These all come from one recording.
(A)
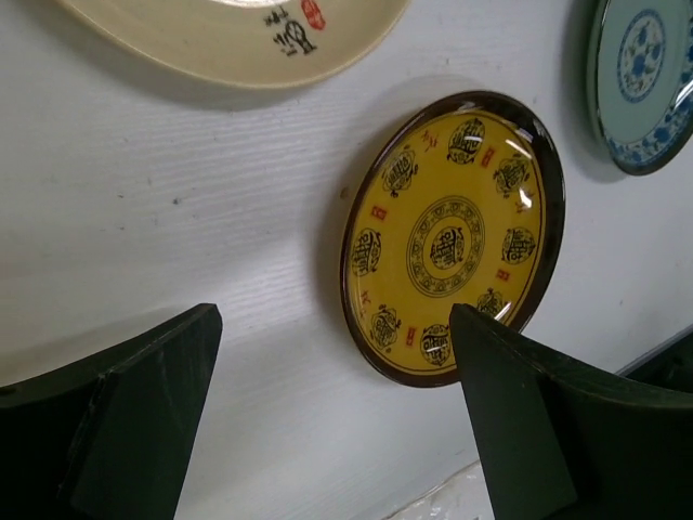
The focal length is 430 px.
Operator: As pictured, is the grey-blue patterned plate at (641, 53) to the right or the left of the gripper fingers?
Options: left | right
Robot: right
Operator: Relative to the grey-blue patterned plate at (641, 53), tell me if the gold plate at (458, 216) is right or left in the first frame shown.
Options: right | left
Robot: left
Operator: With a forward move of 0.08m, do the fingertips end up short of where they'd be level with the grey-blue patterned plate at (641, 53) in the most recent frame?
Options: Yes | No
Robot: Yes
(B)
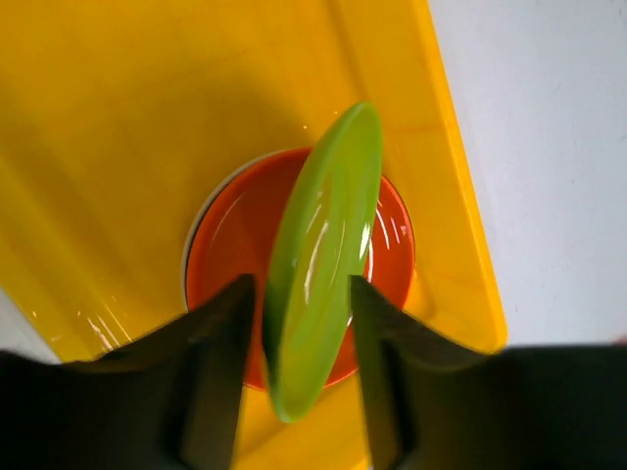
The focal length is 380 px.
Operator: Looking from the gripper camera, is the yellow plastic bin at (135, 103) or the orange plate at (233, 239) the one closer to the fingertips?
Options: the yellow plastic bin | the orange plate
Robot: the orange plate
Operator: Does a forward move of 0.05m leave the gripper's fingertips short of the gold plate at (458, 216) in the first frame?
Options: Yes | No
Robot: Yes
